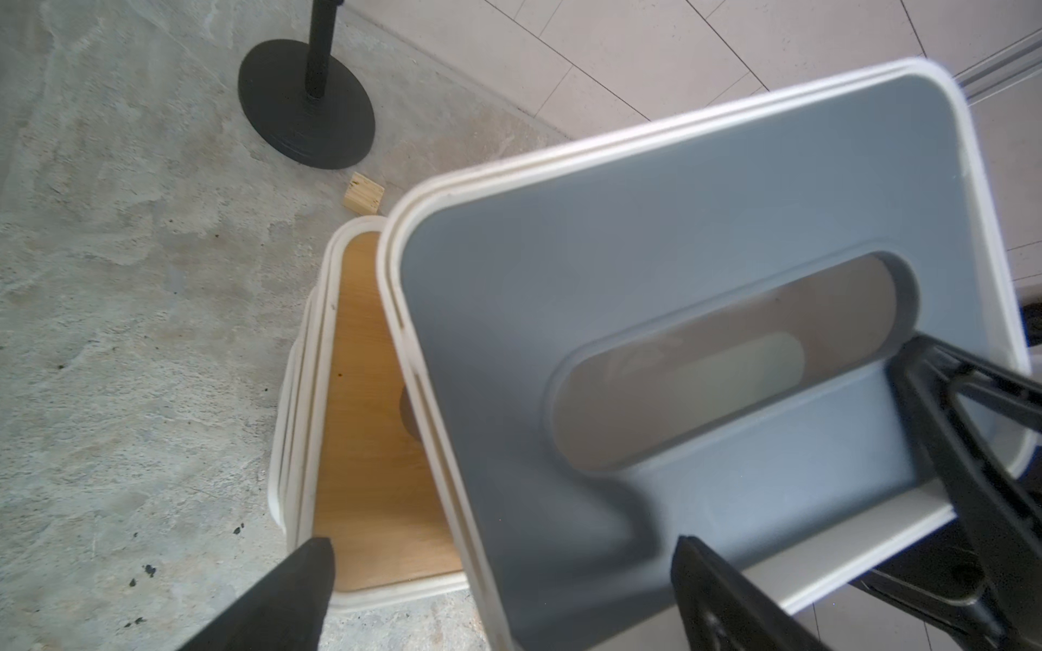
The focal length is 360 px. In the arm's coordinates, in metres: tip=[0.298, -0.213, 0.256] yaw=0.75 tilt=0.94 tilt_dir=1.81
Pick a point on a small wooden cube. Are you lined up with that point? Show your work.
Small wooden cube: at (363, 195)
Spot straight below the gripper: (506, 547)
Offset right in the picture: about -0.012 m
Offset up in the picture: about 0.244 m
Picture right, in the arm's axes = (cos(yaw), sin(yaw)) = (cos(0.75), sin(0.75)) = (0.732, 0.682)
Picture up, in the arm's axes = (-sin(yaw), cos(yaw)) = (-0.682, 0.732)
Move = offset right * picture right + offset up * picture up = -0.012 * (0.732, 0.682) + 0.244 * (-0.682, 0.732) = (-0.175, 0.170) m
Target = tip + move = (0.298, -0.213) + (-0.175, 0.170) = (0.123, -0.043) m
Length of the move = sqrt((-0.175)^2 + 0.170^2) = 0.244 m
Lined up (within 0.02 m)? 0.244 >= 0.02, so no
